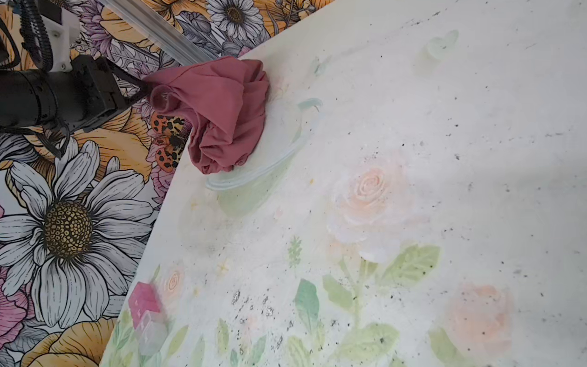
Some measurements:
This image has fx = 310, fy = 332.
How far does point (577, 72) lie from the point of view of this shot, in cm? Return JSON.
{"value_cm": 22.2}
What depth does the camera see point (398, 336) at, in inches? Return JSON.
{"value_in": 9.2}
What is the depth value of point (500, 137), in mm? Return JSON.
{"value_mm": 243}
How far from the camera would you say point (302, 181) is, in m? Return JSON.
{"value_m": 0.399}
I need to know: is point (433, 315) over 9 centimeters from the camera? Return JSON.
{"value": true}
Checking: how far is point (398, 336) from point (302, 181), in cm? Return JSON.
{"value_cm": 21.3}
